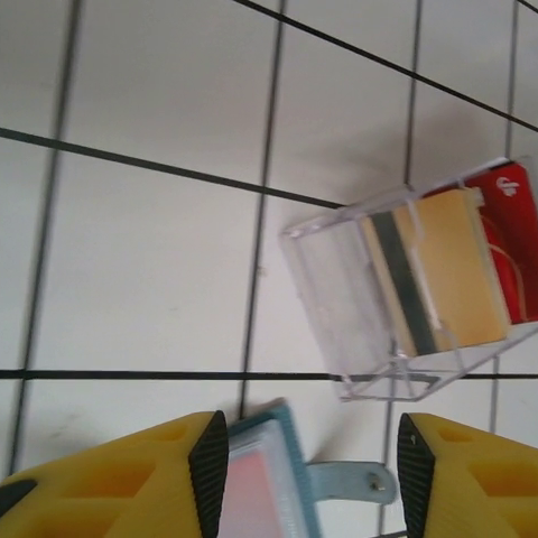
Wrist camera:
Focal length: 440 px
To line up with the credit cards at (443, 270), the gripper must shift right.
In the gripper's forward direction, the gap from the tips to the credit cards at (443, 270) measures 14.5 centimetres.
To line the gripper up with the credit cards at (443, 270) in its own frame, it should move 7.1 centimetres to the right and 3.3 centimetres down.
